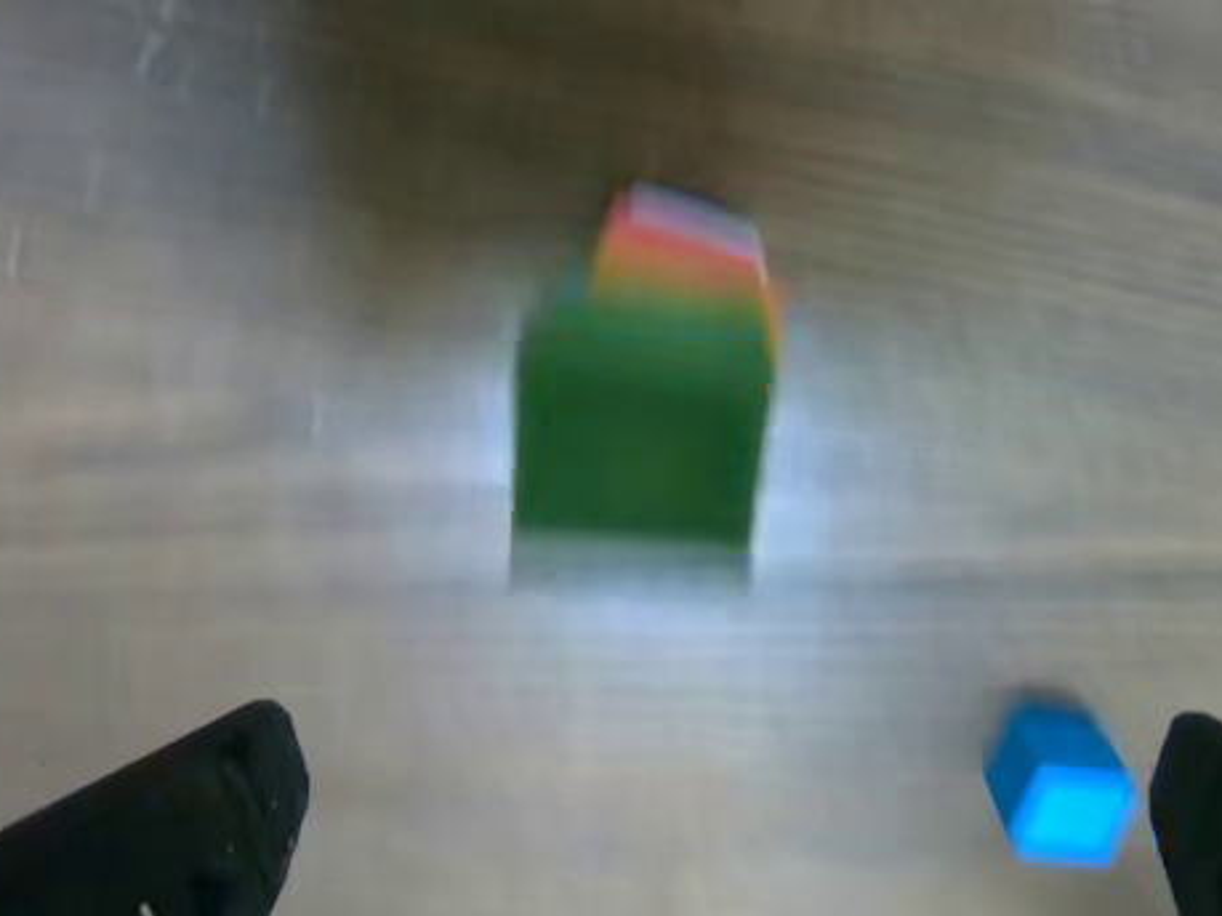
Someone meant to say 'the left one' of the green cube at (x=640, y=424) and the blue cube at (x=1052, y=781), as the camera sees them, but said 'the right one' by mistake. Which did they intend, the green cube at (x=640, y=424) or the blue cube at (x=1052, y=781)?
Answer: the green cube
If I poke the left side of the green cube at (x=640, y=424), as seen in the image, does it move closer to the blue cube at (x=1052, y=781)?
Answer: yes
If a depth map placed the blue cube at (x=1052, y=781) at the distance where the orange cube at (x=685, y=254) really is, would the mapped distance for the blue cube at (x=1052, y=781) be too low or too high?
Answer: too low
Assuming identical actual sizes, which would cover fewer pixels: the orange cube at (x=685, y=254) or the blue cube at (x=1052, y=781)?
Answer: the blue cube
